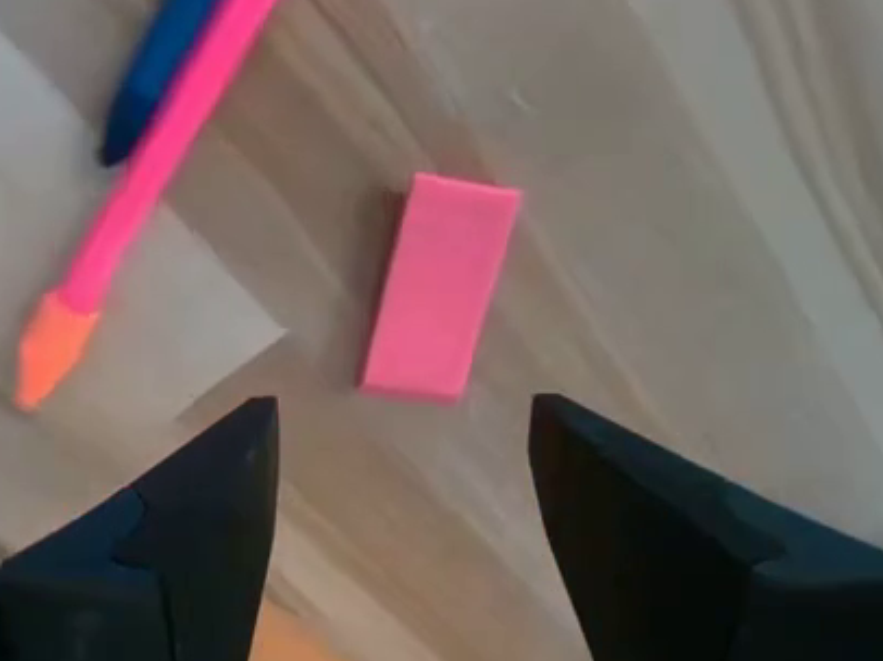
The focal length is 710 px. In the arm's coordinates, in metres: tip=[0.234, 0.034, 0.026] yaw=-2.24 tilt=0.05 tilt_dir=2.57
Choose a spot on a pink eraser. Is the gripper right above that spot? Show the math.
Pink eraser: at (459, 214)
Spot straight below the gripper: (395, 316)
Gap right in the image ≈ 0.012 m
Gap up in the image ≈ 0.021 m
Image right, in the arm's axes = (cos(yaw), sin(yaw)) = (cos(-2.24), sin(-2.24)) = (-0.620, -0.784)
Image up, in the arm's axes = (-sin(yaw), cos(yaw)) = (0.784, -0.620)
Move = gap right * image right + gap up * image up = 0.012 * (-0.620, -0.784) + 0.021 * (0.784, -0.620) = (0.009, -0.022) m
Goal = tip + move = (0.234, 0.034) + (0.009, -0.022) = (0.243, 0.012) m
Distance to move = sqrt(0.009^2 + (-0.022)^2) = 0.024 m
Lined up (within 0.02 m)? 0.024 >= 0.02, so no
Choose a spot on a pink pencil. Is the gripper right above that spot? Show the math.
Pink pencil: at (68, 309)
Spot straight below the gripper: (395, 316)
Gap right in the image ≈ -0.064 m
Gap up in the image ≈ 0.004 m
Image right, in the arm's axes = (cos(yaw), sin(yaw)) = (cos(-2.24), sin(-2.24)) = (-0.620, -0.784)
Image up, in the arm's axes = (-sin(yaw), cos(yaw)) = (0.784, -0.620)
Move = gap right * image right + gap up * image up = -0.064 * (-0.620, -0.784) + 0.004 * (0.784, -0.620) = (0.043, 0.048) m
Goal = tip + move = (0.234, 0.034) + (0.043, 0.048) = (0.277, 0.082) m
Distance to move = sqrt(0.043^2 + 0.048^2) = 0.064 m
Lined up (within 0.02 m)? 0.064 >= 0.02, so no
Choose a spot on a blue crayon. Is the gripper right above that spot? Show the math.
Blue crayon: at (131, 114)
Spot straight below the gripper: (395, 316)
Gap right in the image ≈ -0.048 m
Gap up in the image ≈ 0.041 m
Image right, in the arm's axes = (cos(yaw), sin(yaw)) = (cos(-2.24), sin(-2.24)) = (-0.620, -0.784)
Image up, in the arm's axes = (-sin(yaw), cos(yaw)) = (0.784, -0.620)
Move = gap right * image right + gap up * image up = -0.048 * (-0.620, -0.784) + 0.041 * (0.784, -0.620) = (0.062, 0.012) m
Goal = tip + move = (0.234, 0.034) + (0.062, 0.012) = (0.296, 0.046) m
Distance to move = sqrt(0.062^2 + 0.012^2) = 0.063 m
Lined up (within 0.02 m)? 0.063 >= 0.02, so no
